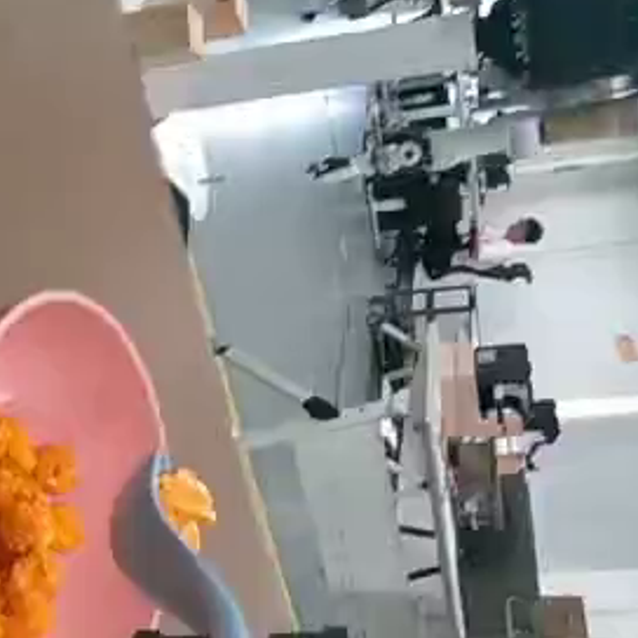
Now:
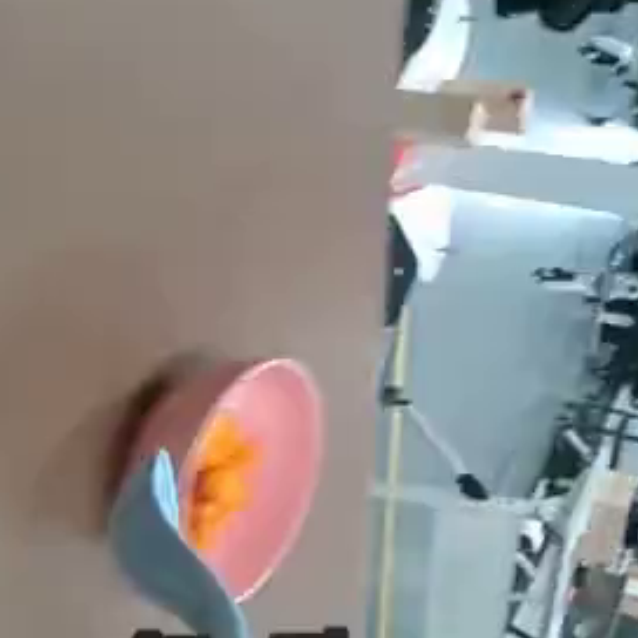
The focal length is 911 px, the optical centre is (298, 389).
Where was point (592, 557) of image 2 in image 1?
[458, 432]
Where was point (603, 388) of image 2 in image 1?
[398, 274]
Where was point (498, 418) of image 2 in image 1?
[316, 335]
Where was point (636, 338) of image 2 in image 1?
[415, 215]
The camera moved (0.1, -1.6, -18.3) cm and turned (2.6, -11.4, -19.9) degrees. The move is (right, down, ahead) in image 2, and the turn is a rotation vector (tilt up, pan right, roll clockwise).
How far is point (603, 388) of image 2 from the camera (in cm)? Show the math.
In image 1: (398, 274)
Lens distortion: small
Corrected for the turn = (398, 274) rotated by (-2.6, 11.4, 19.9) degrees = (612, 385)
Parallax in x = 612 - 603 = 9 px, too small to triangulate
Estimated depth ≈ 716.8 cm
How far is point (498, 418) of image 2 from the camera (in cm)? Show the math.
In image 1: (316, 335)
Lens distortion: small
Corrected for the turn = (316, 335) rotated by (-2.6, 11.4, 19.9) degrees = (507, 416)
Parallax in x = 507 - 498 = 9 px, too small to triangulate
Estimated depth ≈ 487.5 cm
